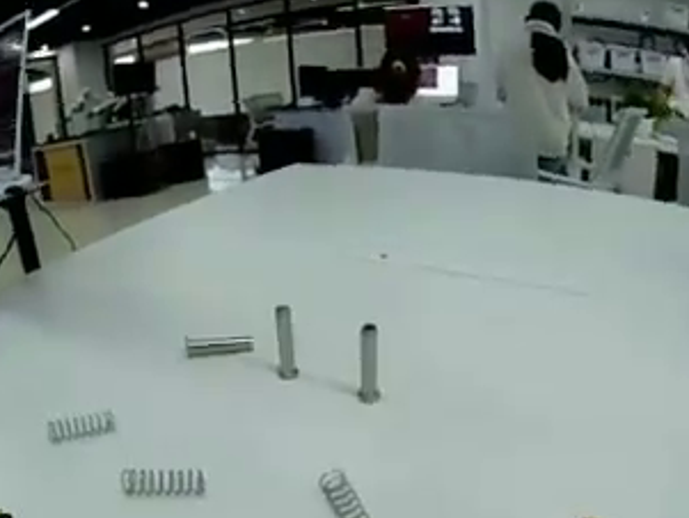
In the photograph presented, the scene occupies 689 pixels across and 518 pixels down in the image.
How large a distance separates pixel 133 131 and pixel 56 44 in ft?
7.398

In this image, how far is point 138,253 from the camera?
68.9 centimetres

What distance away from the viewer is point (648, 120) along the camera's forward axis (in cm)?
292.5

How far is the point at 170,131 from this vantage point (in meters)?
5.147

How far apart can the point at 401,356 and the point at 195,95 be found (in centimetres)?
652.5

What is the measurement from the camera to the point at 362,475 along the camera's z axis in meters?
0.272

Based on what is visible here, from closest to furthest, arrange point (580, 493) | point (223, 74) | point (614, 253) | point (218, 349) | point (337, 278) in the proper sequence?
point (580, 493) → point (218, 349) → point (337, 278) → point (614, 253) → point (223, 74)

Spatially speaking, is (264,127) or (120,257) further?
(264,127)

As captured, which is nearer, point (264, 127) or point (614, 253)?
point (614, 253)

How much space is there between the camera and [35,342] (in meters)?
0.432

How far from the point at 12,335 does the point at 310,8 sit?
6.289 metres

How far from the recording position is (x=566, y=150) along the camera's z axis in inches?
94.13

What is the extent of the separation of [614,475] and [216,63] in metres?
6.644

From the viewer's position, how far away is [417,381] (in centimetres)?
36.4

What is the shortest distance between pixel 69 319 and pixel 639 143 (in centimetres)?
294.5

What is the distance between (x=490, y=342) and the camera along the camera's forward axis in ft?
1.363

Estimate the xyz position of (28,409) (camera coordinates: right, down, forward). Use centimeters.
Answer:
(-25.8, 11.9, 32.4)

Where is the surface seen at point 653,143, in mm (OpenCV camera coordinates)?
(1903, -751, 2487)

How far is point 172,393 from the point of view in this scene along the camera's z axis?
35.4cm

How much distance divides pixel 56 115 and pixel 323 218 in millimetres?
6096

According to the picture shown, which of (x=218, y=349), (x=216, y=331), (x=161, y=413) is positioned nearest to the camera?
(x=161, y=413)

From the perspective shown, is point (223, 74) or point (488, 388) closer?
point (488, 388)

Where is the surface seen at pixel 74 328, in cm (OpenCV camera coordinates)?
(-28.7, 7.0, 45.8)
